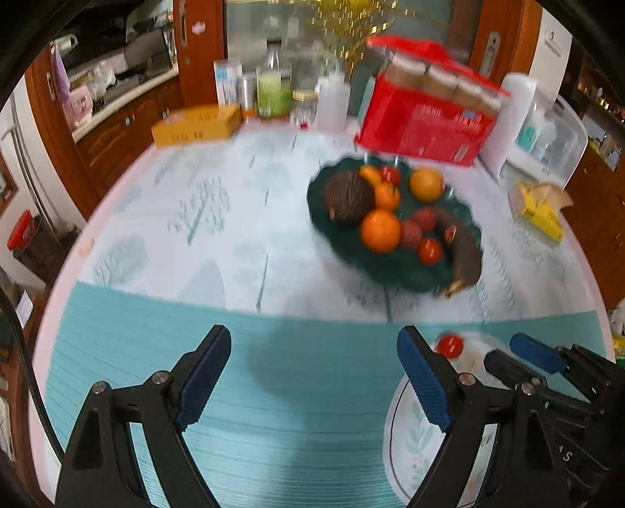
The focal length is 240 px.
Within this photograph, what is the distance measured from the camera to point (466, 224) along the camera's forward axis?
287 millimetres

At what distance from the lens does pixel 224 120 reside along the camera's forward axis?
37.3 centimetres

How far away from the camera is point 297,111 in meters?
0.45

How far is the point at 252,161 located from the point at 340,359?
12.83 inches

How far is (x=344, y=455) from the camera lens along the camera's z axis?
15.1 centimetres

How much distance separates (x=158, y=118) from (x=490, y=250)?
1.89 metres

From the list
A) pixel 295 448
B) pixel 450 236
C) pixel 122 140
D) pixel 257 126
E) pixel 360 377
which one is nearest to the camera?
pixel 295 448

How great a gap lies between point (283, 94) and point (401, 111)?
24.2cm

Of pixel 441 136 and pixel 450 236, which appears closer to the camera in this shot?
pixel 450 236

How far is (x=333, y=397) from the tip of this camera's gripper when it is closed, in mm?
94

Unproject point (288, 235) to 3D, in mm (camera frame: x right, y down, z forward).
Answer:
(-26, -34, 276)

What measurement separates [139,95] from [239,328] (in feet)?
5.35

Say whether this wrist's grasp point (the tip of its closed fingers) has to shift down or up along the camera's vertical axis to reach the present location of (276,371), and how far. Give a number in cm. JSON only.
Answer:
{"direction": "down", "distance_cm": 5.6}

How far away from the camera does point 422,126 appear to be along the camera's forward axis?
340 mm

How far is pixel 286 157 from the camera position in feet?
1.23

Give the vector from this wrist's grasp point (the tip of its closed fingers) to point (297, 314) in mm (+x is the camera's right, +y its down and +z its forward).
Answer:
(-13, 12, 92)

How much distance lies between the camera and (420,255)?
0.25m

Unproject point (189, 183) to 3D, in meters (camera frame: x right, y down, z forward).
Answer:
(-0.191, -0.128, 0.327)

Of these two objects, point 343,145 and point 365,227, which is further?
point 343,145

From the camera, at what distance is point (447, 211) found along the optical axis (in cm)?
27.1

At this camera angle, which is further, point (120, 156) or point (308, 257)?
point (120, 156)

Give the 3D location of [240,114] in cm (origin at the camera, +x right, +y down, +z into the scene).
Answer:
(-15.6, -33.3, 44.2)

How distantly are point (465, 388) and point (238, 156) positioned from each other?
425 mm

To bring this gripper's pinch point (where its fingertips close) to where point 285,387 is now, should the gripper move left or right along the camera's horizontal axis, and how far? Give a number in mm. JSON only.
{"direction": "left", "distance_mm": 21}

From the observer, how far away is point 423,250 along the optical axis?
0.825ft

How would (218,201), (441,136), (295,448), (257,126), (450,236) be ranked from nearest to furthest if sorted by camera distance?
1. (295,448)
2. (450,236)
3. (218,201)
4. (441,136)
5. (257,126)

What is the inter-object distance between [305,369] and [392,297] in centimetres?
11.4
